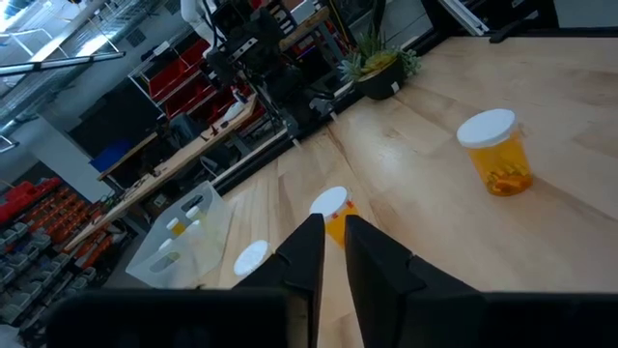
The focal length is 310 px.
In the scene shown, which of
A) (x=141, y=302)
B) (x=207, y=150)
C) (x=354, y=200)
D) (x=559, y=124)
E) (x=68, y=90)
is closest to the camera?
(x=141, y=302)

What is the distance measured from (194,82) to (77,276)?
2578 millimetres

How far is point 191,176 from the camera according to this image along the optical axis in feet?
11.365

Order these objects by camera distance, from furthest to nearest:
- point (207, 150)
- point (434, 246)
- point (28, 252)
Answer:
point (28, 252) > point (207, 150) > point (434, 246)

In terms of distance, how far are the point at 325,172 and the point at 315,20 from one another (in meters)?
1.840

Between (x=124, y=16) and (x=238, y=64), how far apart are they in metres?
4.786

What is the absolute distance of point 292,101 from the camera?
0.714 meters

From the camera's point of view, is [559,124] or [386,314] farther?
[559,124]

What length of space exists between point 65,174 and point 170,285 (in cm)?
500.3

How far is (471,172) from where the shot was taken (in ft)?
1.072

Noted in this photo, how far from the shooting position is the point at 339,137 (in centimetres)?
62.4

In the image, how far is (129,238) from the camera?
3.616 meters

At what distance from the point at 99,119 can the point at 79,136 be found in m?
0.376

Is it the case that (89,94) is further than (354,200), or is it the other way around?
(89,94)

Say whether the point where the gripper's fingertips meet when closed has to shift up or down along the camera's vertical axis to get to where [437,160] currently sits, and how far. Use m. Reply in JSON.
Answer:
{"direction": "up", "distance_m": 0.039}

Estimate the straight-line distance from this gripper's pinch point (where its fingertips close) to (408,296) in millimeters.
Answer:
53

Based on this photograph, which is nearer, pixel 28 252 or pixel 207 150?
pixel 207 150

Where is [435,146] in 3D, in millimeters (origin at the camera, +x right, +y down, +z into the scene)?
(160, -40, 401)

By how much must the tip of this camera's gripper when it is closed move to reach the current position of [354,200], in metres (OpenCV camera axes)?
(0.047, 0.011, 0.306)

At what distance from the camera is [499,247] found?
0.799ft

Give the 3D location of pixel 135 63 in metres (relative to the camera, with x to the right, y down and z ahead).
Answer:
(-2.437, -1.582, 4.294)

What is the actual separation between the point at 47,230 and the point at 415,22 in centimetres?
438.8

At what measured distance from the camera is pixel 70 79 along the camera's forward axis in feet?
13.755

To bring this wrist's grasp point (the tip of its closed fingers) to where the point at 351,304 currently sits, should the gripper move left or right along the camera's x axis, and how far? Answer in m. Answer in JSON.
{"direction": "right", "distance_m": 0.027}

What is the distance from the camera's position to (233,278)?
452 millimetres

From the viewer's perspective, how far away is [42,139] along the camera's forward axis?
4257 mm

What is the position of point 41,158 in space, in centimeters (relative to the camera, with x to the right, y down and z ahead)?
(-372.6, -26.9, 425.6)
